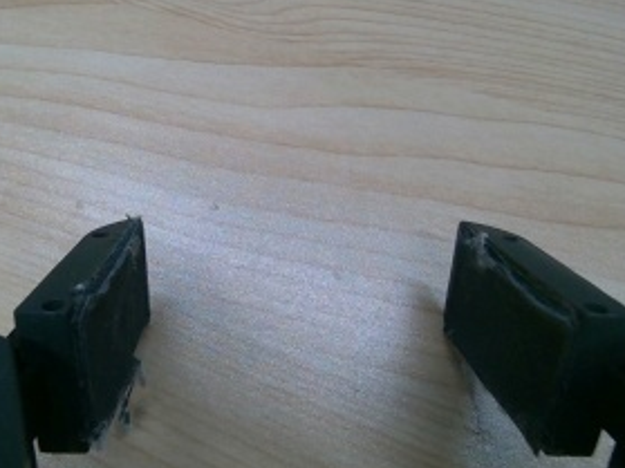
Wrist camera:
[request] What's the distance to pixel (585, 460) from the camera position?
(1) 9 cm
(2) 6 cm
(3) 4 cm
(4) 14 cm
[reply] 1
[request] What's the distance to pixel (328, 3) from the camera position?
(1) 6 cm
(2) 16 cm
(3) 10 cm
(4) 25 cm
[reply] 2
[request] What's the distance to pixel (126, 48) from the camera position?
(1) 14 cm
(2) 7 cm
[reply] 1
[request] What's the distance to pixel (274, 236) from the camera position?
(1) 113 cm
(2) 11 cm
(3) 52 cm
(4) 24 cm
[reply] 2
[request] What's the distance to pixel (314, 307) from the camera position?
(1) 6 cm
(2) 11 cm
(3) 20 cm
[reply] 2
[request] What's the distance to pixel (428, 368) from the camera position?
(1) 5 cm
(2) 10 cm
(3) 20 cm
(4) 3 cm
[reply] 2
